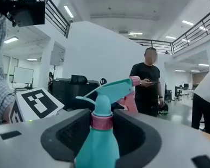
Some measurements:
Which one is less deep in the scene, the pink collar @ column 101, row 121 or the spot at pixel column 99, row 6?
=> The pink collar @ column 101, row 121
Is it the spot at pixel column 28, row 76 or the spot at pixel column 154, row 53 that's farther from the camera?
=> The spot at pixel column 28, row 76
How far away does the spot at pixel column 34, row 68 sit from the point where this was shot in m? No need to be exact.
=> 4.6 metres
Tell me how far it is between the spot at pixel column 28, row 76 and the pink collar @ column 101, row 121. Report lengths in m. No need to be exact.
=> 6.0 metres
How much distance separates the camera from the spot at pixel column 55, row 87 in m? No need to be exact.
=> 2.3 metres
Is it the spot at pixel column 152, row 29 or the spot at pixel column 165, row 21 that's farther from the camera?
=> The spot at pixel column 152, row 29
